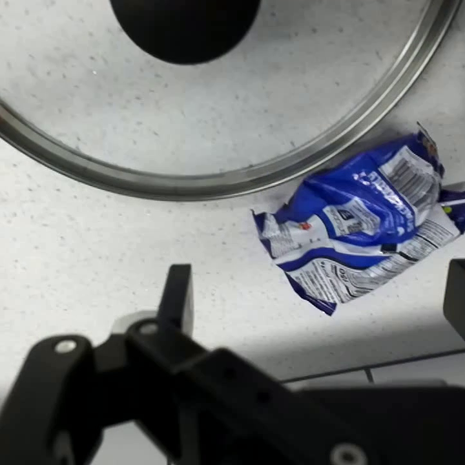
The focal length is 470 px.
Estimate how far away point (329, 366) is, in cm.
46.8
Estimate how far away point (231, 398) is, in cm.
8.3
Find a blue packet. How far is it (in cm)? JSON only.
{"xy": [362, 227], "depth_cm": 28.8}
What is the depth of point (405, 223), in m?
0.280
